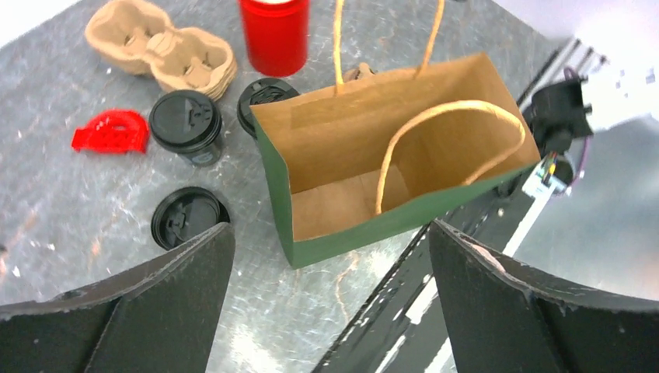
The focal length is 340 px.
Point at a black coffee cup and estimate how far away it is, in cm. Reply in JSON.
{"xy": [184, 116], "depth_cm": 42.8}
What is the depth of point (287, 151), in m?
0.348
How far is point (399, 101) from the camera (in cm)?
32.2
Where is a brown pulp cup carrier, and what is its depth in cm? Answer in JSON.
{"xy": [184, 56], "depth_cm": 51.5}
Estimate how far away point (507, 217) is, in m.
0.542
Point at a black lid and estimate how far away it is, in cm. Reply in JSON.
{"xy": [268, 89], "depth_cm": 45.0}
